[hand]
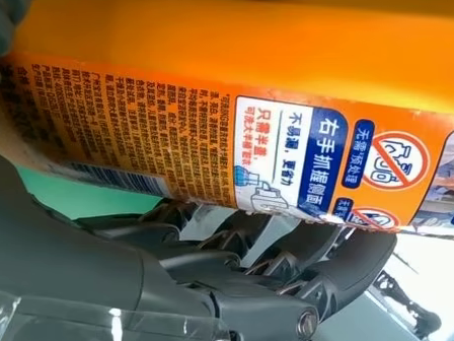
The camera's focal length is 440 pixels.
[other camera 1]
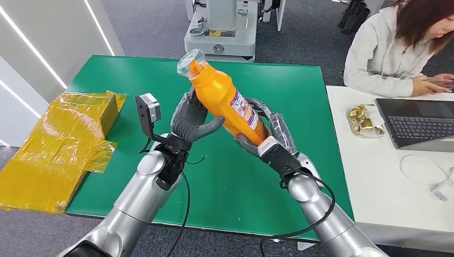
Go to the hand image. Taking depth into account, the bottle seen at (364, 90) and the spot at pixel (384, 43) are 1.0 cm apart.
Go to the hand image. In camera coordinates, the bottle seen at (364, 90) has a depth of 8.5 cm.
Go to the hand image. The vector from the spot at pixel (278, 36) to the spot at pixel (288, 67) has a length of 0.7 cm.
